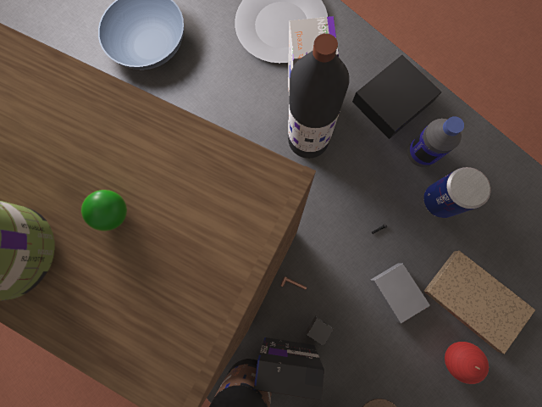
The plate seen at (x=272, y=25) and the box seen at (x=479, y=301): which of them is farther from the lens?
The plate.
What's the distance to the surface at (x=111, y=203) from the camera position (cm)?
Around 25 centimeters.
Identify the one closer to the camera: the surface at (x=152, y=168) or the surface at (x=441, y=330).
The surface at (x=152, y=168).
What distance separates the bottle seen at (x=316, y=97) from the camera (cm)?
Around 49 centimeters.
